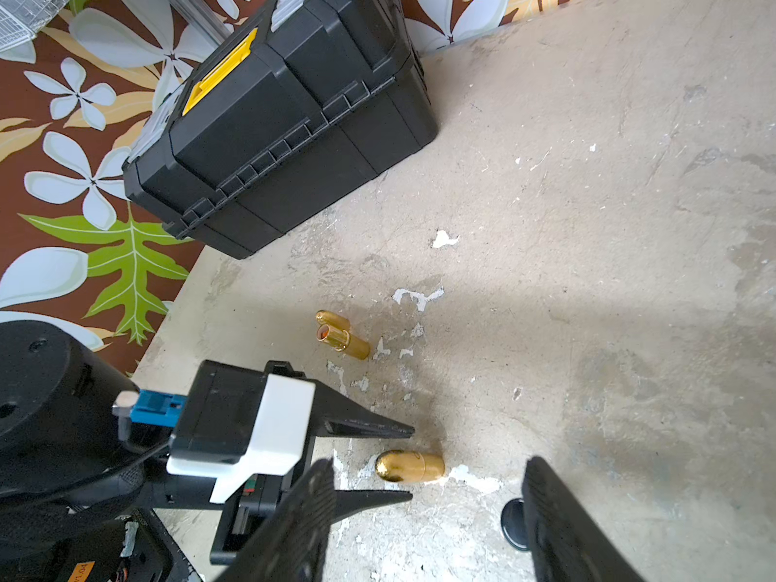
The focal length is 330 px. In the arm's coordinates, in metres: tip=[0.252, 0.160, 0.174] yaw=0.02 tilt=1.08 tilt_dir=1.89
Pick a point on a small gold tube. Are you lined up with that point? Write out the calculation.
Small gold tube: pixel (399, 465)
Where the gripper would land, going straight down: (546, 492)
Gap right in the picture ≈ -0.077 m
Gap up in the picture ≈ 0.012 m
Picture right, in the arm's axes = (cos(yaw), sin(yaw)) = (cos(0.02), sin(0.02)) = (1.000, 0.020)
Picture up, in the arm's axes = (-sin(yaw), cos(yaw)) = (-0.020, 1.000)
Move = gap right × picture right + gap up × picture up = -0.077 × (1.000, 0.020) + 0.012 × (-0.020, 1.000) = (-0.077, 0.010) m
Target = tip + move = (0.252, 0.160) + (-0.077, 0.010) = (0.175, 0.170) m
Length of the move = √((-0.077)² + 0.010²) = 0.078 m
Lined up (within 0.02 m)? 0.078 ≥ 0.02, so no
